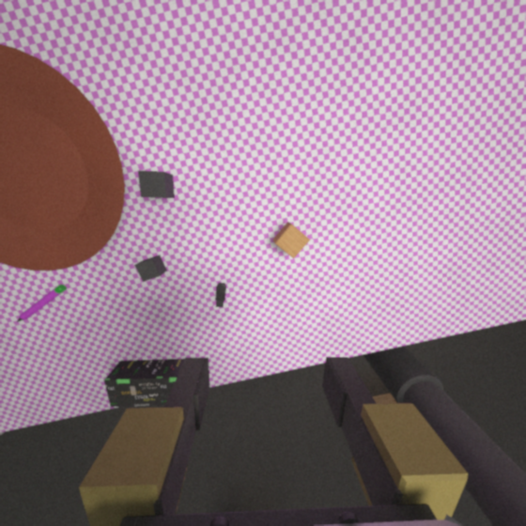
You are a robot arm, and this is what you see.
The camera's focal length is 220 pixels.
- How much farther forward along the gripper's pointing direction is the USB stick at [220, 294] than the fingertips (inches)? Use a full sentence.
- To be level with the USB stick at [220, 294], the gripper must still advance 8.8 in.
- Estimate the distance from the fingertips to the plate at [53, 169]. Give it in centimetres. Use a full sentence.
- The plate at [53, 169] lies roughly 37.9 cm from the fingertips.
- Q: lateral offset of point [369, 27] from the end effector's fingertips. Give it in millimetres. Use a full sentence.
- Laterally, point [369, 27] lies away from the gripper tips by 140 mm right.
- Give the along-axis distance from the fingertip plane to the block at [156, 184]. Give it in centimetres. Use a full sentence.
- To be level with the block at [156, 184], the gripper must still advance 19.8 cm.
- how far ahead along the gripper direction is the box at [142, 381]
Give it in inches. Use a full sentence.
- Depth-wise, along the approach, the box at [142, 381] lies in front of the fingers by 7.3 in.
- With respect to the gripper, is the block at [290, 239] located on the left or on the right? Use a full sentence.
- Relative to my fingers, the block at [290, 239] is on my right.
